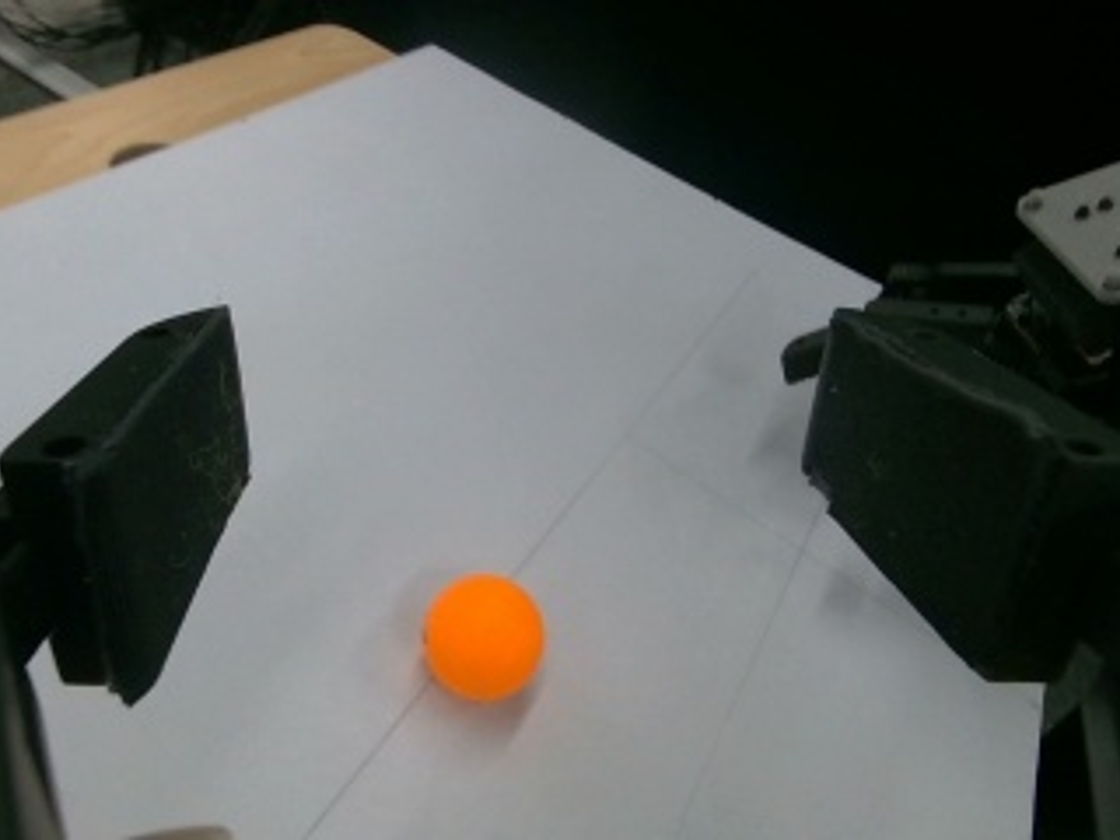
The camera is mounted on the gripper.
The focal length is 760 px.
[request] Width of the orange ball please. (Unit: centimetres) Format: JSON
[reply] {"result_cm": 3.8}
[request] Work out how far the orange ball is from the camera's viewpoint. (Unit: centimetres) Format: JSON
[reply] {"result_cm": 23.5}
